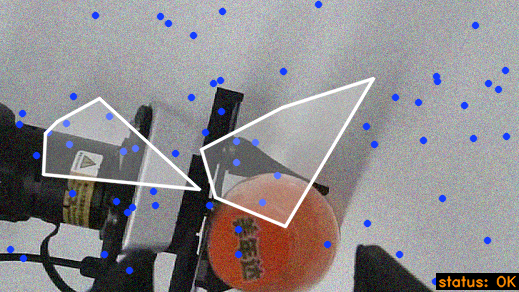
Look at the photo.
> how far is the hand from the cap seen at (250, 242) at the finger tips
About 31 millimeters from the cap seen at (250, 242).
